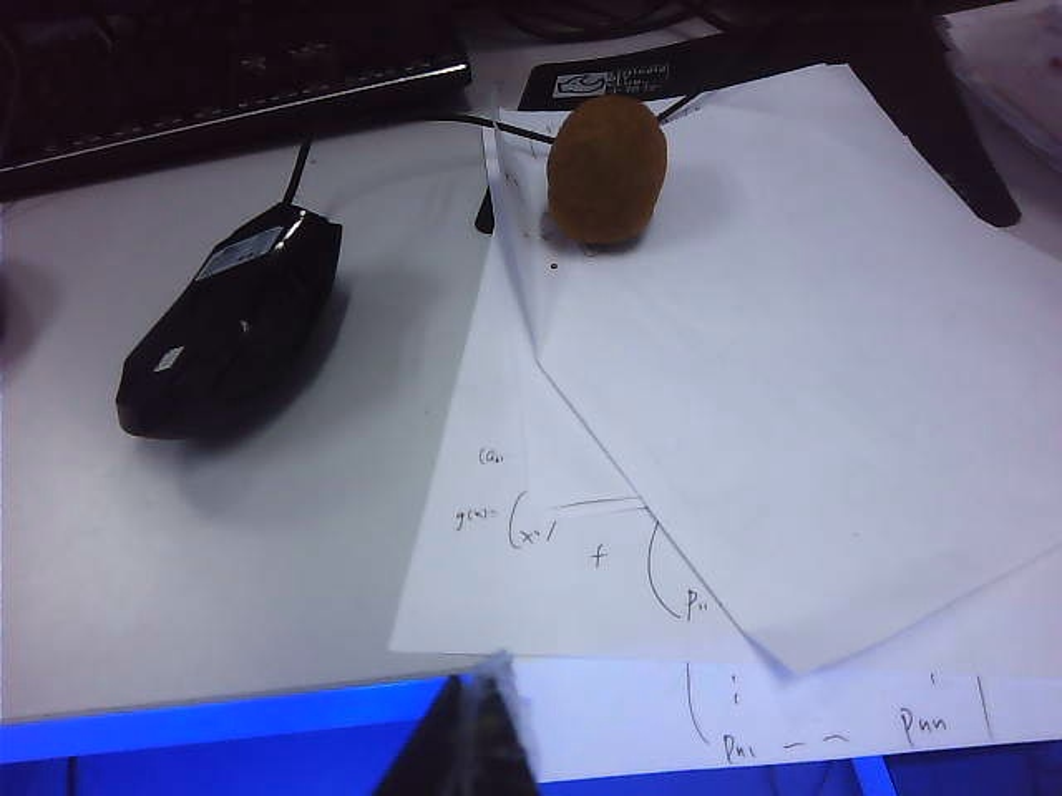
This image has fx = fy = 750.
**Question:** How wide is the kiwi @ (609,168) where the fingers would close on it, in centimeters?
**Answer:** approximately 5.0 cm

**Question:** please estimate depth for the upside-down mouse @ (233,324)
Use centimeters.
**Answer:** approximately 26.0 cm

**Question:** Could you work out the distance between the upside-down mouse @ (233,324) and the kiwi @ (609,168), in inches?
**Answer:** approximately 6.3 in

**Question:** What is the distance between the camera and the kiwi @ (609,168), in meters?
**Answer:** approximately 0.314 m

